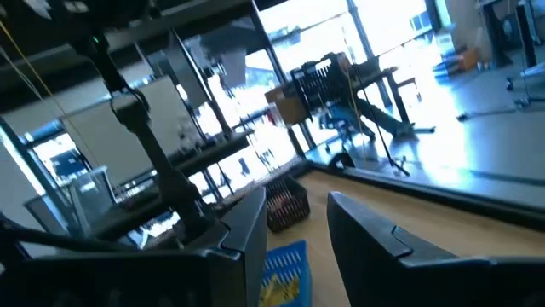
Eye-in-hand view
From the wrist cam's viewpoint, getting the tool on the blue basket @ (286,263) means going down.
